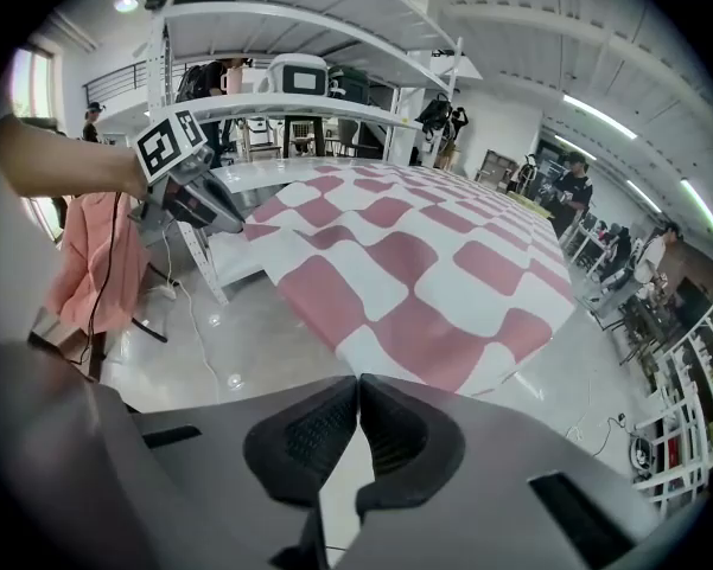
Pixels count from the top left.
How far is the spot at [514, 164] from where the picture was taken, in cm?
293.8 cm from the camera.

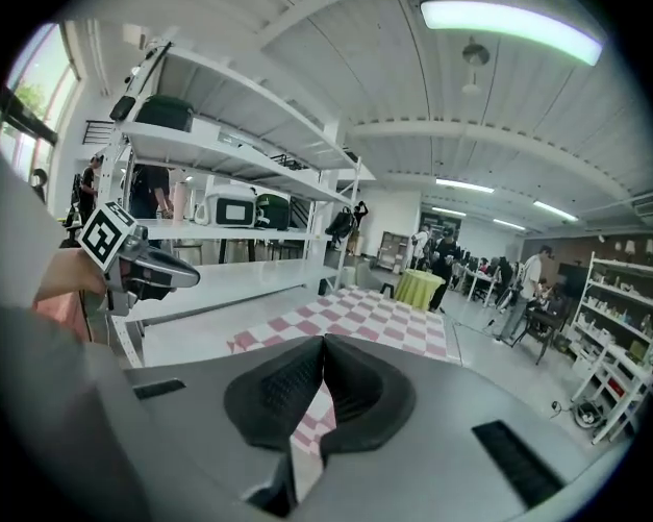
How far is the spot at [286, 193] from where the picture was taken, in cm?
164.8 cm from the camera.

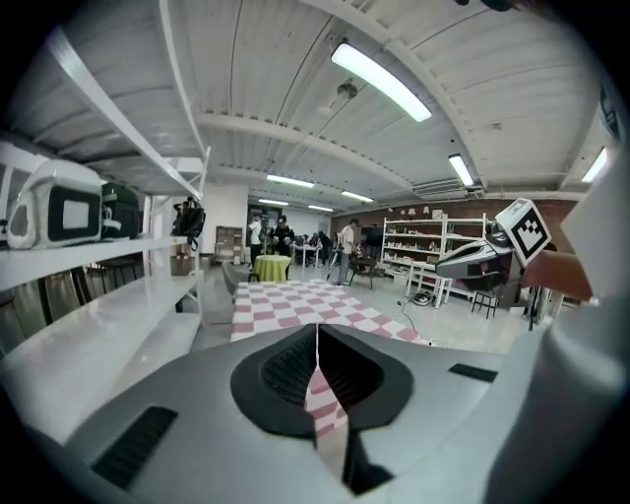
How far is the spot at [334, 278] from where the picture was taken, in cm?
418.6 cm from the camera.

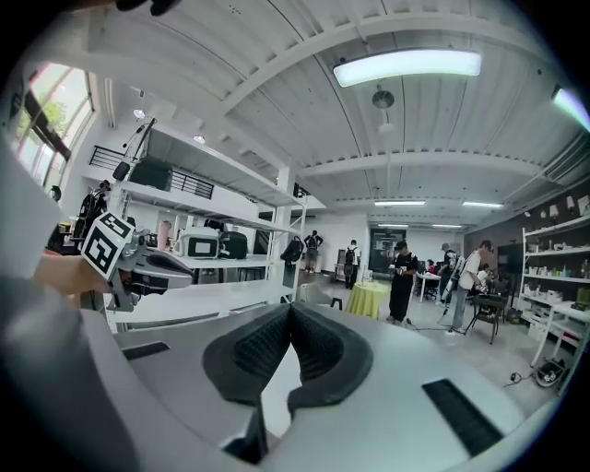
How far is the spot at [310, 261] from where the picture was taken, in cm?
541.9 cm from the camera.

